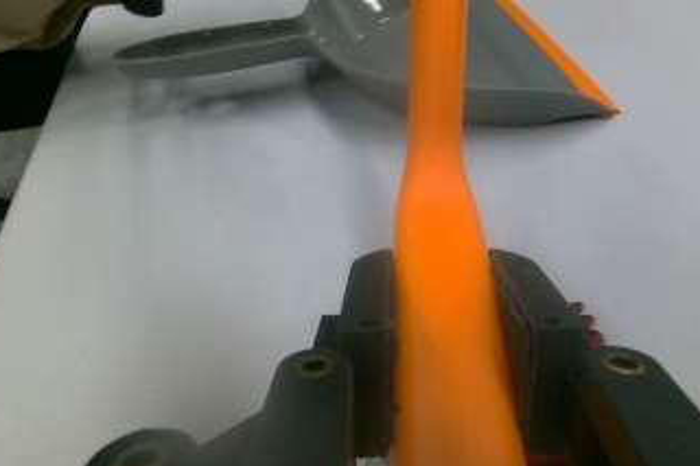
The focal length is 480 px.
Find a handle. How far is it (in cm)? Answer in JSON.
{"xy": [206, 51], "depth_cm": 24.8}
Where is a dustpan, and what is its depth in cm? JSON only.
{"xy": [506, 71], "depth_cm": 27.8}
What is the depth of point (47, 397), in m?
0.167
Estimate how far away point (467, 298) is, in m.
0.087
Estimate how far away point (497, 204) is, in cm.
21.2
